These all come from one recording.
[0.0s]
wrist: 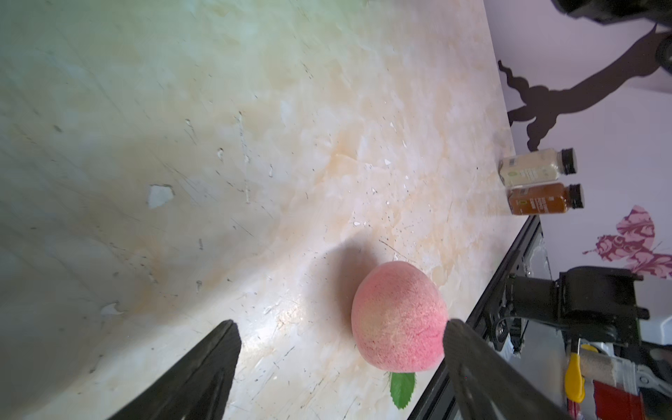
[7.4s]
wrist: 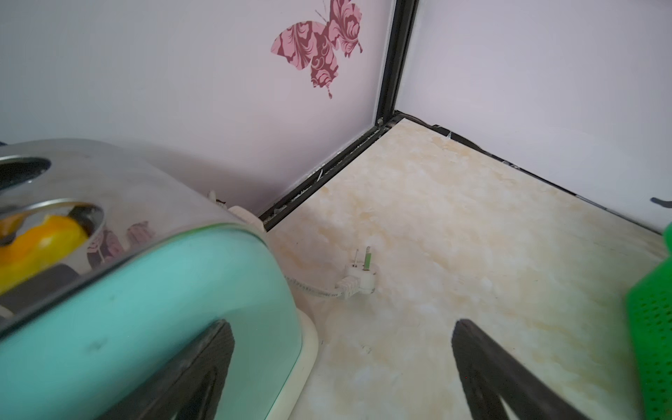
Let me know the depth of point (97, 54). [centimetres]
17.3

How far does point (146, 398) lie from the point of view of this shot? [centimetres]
6.4

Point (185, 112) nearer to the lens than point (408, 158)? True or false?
true

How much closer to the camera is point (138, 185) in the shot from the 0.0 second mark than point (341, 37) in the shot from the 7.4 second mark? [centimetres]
22.9

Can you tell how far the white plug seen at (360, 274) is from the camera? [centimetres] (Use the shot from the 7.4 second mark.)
24.9

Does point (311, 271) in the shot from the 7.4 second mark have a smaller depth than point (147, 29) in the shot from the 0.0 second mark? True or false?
false

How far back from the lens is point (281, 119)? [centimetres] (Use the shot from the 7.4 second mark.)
33.5

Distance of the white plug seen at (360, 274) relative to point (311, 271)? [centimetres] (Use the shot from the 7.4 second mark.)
6.4

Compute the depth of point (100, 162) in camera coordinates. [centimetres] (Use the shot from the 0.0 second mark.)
11.5

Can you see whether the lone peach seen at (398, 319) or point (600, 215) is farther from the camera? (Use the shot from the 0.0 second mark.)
point (600, 215)

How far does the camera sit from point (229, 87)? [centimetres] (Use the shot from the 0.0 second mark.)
15.7

